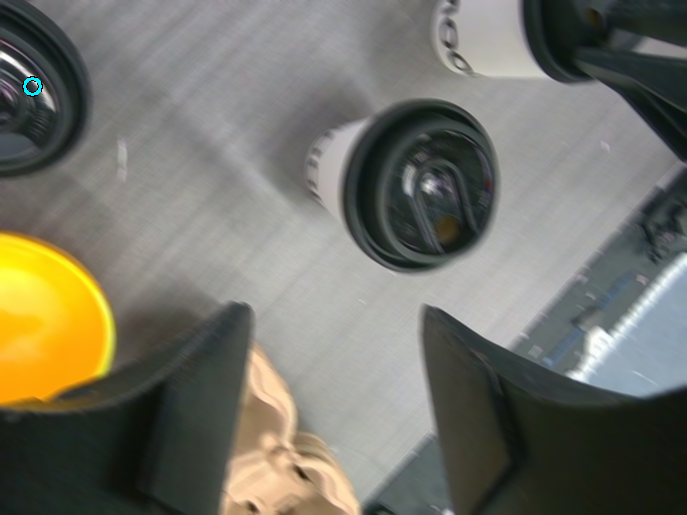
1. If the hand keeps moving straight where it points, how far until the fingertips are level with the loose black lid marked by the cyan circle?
10.8 centimeters
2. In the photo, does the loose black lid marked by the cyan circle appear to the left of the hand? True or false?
true
